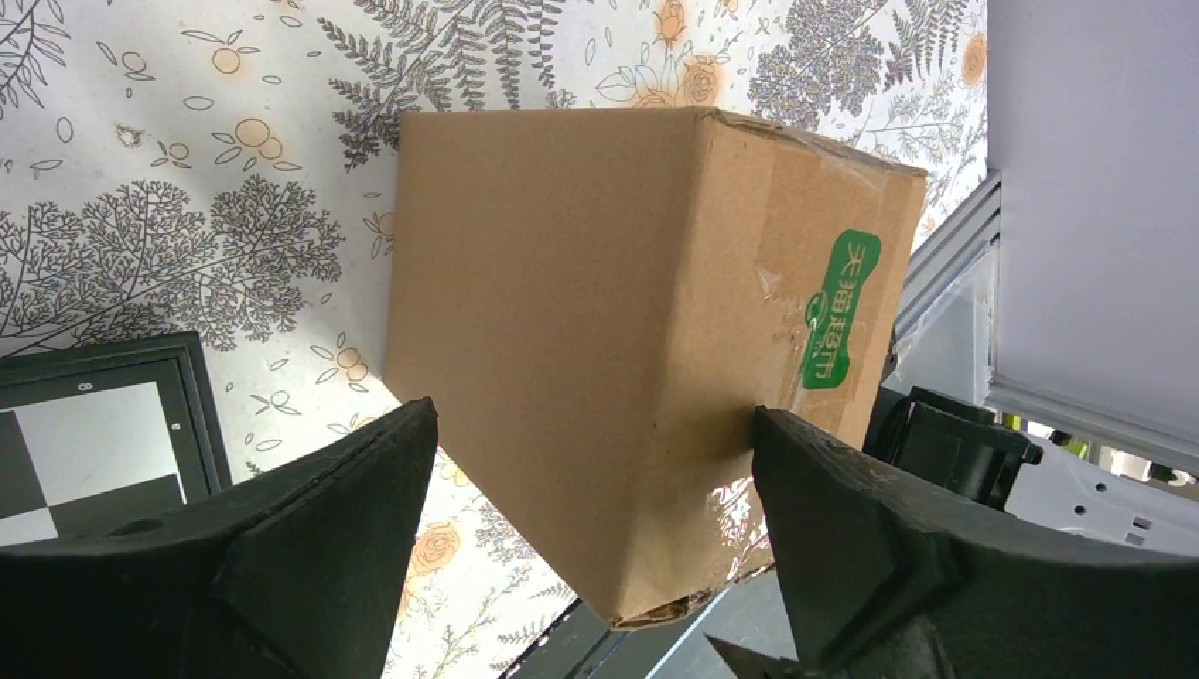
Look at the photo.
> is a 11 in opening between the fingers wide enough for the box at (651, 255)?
yes
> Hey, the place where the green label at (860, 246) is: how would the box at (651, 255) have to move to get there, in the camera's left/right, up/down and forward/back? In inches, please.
right by 2.2, up by 0.3, forward by 1.1
